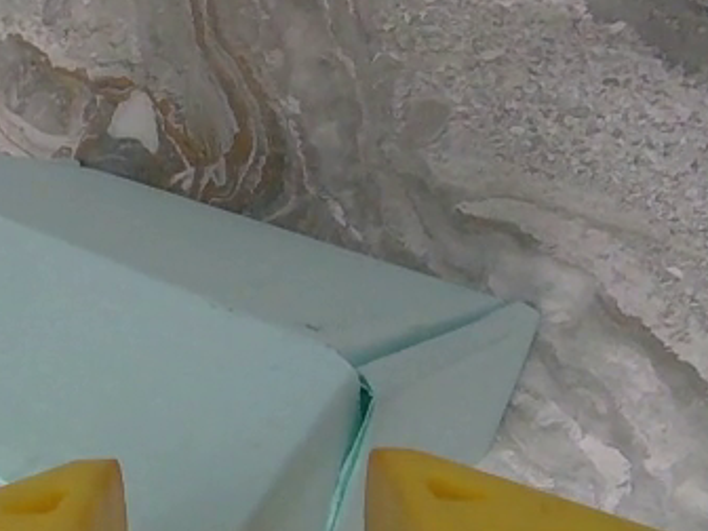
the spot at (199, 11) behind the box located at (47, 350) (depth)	0.12 m
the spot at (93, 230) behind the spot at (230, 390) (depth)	0.04 m
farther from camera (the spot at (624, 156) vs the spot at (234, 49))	The spot at (234, 49)
